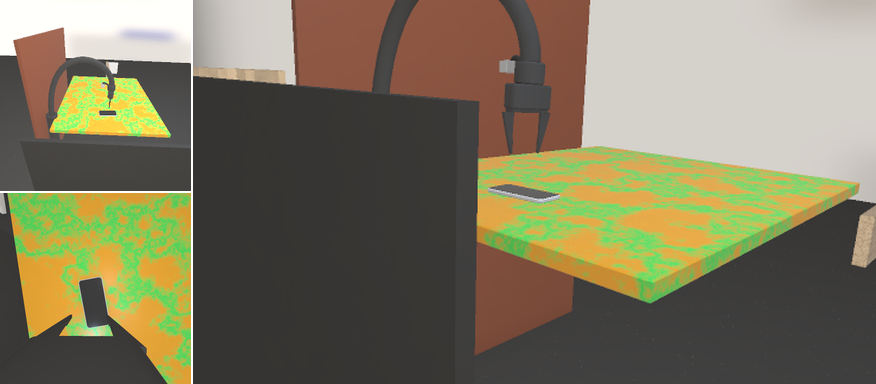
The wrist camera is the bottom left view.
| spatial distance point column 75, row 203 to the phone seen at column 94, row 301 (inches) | 11.3 |
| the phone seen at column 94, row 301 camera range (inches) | 9.3 |
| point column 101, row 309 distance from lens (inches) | 9.3 |
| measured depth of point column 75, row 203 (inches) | 9.1 |
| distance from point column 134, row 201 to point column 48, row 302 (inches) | 15.2 |
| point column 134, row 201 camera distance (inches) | 8.9 |
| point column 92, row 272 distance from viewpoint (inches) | 9.4 |
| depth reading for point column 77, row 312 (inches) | 9.7 |
